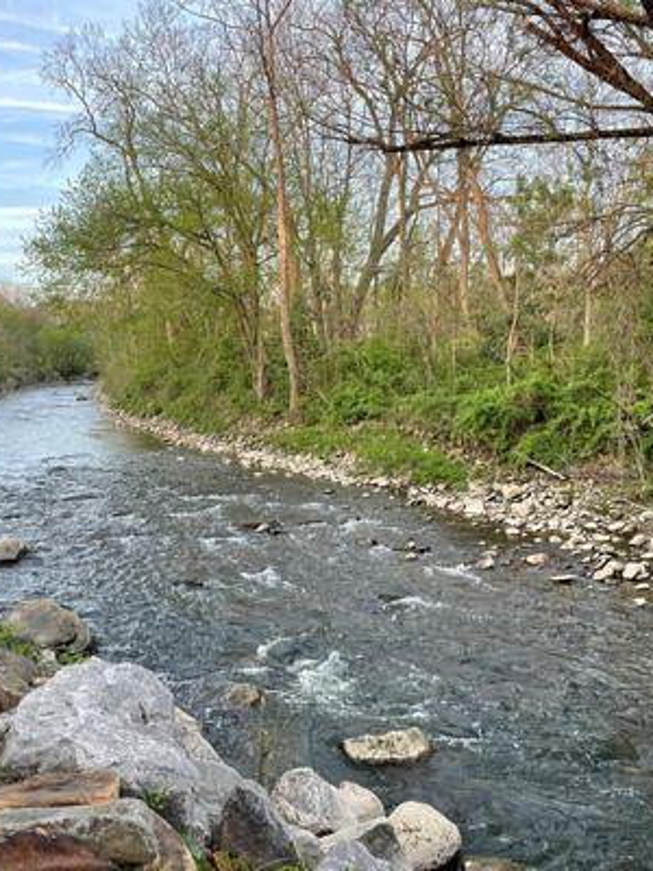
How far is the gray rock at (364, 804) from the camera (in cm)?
443.4
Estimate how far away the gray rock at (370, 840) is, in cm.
374.4
